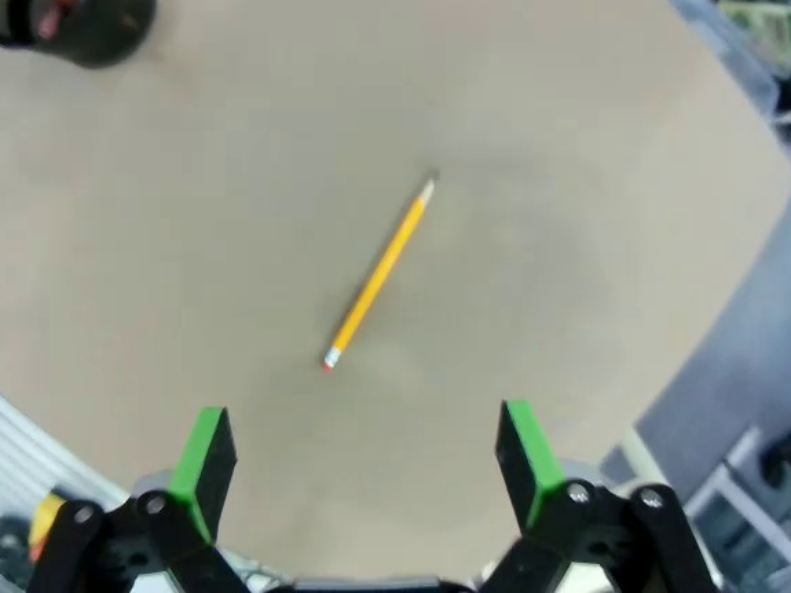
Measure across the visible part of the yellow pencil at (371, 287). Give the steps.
True size: about 15.5 cm
Edge pixels: (325, 368), (436, 175)
Size in the image = sqrt((436 - 325)^2 + (368 - 175)^2) = 223 px
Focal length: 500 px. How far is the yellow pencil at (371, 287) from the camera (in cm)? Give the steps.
Distance = focal length * true size / size in the image = 500 * 15.5 / 223 = 34.8 cm
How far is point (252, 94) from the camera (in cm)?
31.2
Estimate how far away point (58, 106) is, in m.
0.31
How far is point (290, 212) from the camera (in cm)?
33.1
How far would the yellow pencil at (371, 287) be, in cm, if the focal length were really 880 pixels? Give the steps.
Distance = focal length * true size / size in the image = 880 * 15.5 / 223 = 61.2 cm
